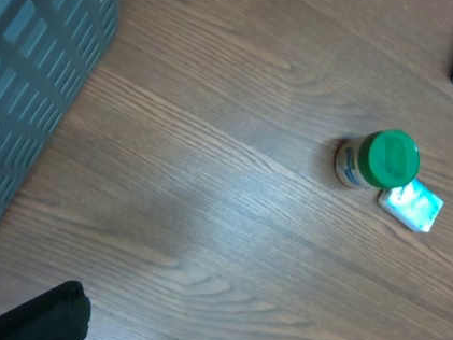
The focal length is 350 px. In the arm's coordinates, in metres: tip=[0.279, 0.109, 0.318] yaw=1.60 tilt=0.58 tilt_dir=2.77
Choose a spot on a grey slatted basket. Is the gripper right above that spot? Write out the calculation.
Grey slatted basket: pixel (11, 39)
Spot straight below the gripper: (186, 225)
Error right in the image ≈ -0.110 m
Error up in the image ≈ 0.116 m
Image right, in the arm's axes = (cos(yaw), sin(yaw)) = (cos(1.60), sin(1.60)) = (-0.029, 1.000)
Image up, in the arm's axes = (-sin(yaw), cos(yaw)) = (-1.000, -0.029)
Move = error right * image right + error up * image up = -0.110 * (-0.029, 1.000) + 0.116 * (-1.000, -0.029) = (-0.113, -0.113) m
Goal = tip + move = (0.279, 0.109) + (-0.113, -0.113) = (0.166, -0.004) m
Length of the move = sqrt((-0.113)^2 + (-0.113)^2) = 0.160 m
Lined up (within 0.02 m)? 0.160 >= 0.02, so no
